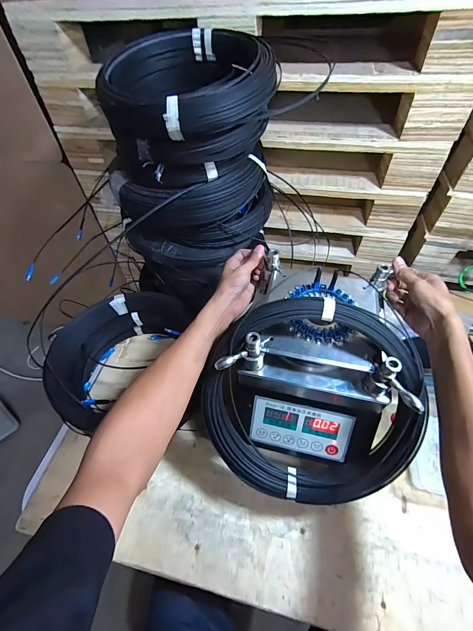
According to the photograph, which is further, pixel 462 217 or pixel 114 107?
pixel 462 217

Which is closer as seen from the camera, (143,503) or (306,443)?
(306,443)

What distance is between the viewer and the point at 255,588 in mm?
457

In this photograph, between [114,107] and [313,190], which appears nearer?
[114,107]

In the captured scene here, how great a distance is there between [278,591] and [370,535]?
6.94 inches

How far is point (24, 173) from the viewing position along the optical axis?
143.8 centimetres

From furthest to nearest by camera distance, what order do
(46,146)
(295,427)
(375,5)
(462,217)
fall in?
1. (46,146)
2. (462,217)
3. (375,5)
4. (295,427)

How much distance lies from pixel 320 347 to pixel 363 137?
0.575 meters

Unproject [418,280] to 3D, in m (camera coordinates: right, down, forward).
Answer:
(0.280, -0.054, 0.450)

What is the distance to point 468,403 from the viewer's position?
0.333m

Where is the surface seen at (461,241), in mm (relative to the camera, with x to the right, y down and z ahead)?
(633, -206, 821)

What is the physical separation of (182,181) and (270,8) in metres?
0.386

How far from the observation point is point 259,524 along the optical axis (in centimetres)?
51.0

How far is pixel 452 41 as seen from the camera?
54.0cm

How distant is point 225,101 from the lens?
45.0cm

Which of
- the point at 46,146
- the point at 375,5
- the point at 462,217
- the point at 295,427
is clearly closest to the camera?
the point at 295,427

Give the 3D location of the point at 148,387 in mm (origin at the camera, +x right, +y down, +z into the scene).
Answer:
(-107, 87, 355)

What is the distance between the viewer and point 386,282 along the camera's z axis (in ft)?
1.595

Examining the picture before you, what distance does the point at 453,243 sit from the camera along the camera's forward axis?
0.831 m

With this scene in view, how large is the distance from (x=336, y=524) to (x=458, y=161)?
0.857 m

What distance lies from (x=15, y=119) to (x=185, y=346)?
1.499m

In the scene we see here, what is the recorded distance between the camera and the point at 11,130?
1.275 meters

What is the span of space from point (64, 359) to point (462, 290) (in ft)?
3.387
